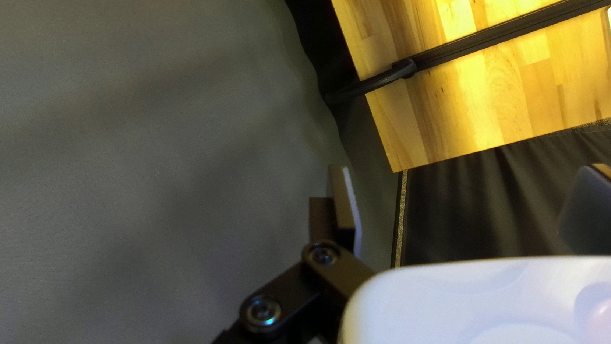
Looking through the camera, point x=358, y=34 is about 54.2 cm away.
The depth of point x=388, y=259 is 64.0 cm.
The actual distance between point x=358, y=34 and point x=382, y=6 is close to 4.5 cm.
The distance from the camera to point x=393, y=189 comes out to 67.8 cm.
